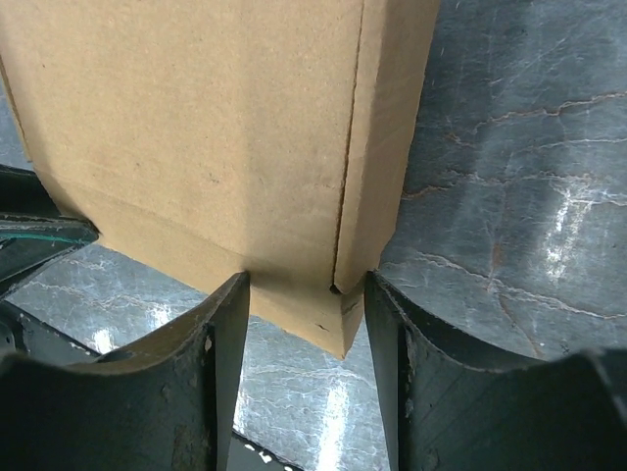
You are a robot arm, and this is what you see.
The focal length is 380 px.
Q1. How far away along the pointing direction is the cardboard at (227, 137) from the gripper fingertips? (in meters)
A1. 0.03

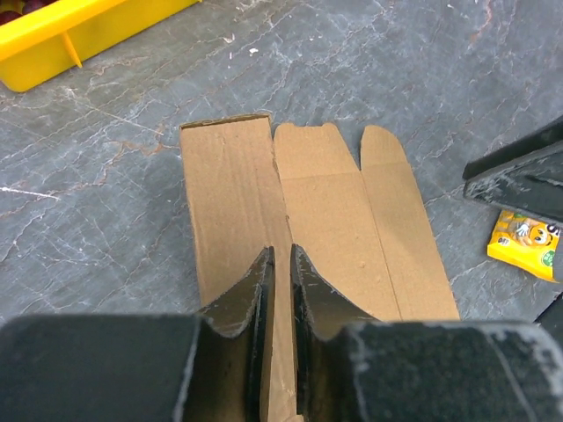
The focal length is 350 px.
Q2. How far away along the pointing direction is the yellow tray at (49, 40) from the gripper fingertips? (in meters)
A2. 0.16

